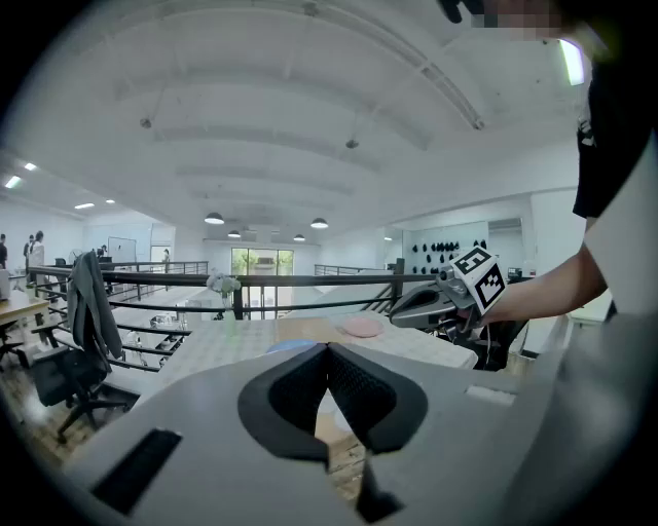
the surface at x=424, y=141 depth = 2.3 meters.
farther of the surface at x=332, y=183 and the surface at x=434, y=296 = The surface at x=332, y=183.
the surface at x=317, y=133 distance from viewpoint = 2.5 meters.
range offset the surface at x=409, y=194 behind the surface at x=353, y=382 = 3.0 meters.
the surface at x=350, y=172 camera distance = 3.6 meters.
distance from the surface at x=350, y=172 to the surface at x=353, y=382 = 4.3 meters.
